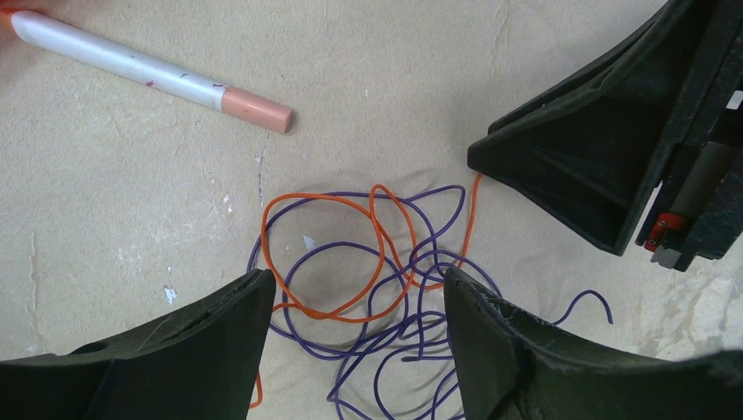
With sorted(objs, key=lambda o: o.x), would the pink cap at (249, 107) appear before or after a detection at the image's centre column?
before
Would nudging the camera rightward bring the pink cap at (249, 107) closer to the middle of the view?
no
